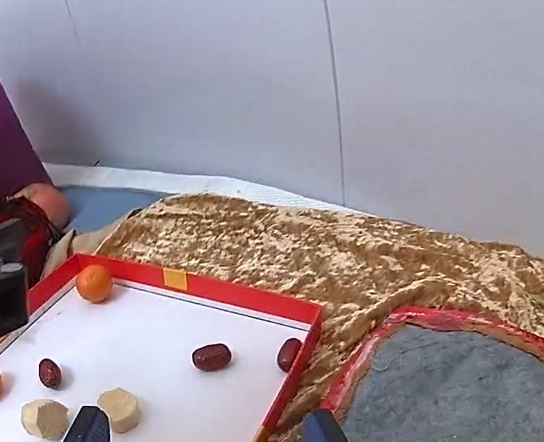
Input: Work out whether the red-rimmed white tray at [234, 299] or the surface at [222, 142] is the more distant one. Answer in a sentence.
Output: Of the red-rimmed white tray at [234, 299] and the surface at [222, 142], the one farther from the camera is the surface at [222, 142].
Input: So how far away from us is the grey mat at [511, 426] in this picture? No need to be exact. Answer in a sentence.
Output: Along the camera's viewing axis, the grey mat at [511, 426] is 0.24 m out.
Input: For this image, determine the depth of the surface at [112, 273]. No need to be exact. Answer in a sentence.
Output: The surface at [112, 273] sits 0.41 m from the camera.
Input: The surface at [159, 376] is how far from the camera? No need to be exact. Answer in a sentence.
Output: The camera sees the surface at [159, 376] at a depth of 0.30 m.
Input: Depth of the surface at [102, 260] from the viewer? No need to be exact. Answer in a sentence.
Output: Looking through the camera, the surface at [102, 260] is about 0.40 m away.
